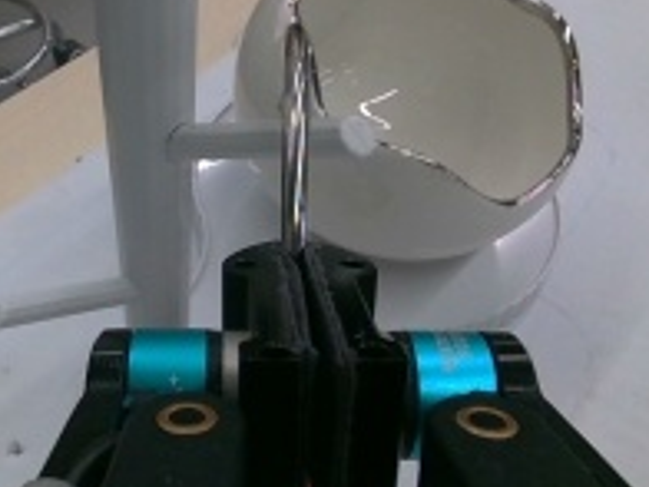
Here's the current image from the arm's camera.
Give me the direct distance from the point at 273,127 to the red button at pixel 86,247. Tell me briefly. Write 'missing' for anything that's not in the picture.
missing

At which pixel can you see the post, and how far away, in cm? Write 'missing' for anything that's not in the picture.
144,87, 14.5 cm

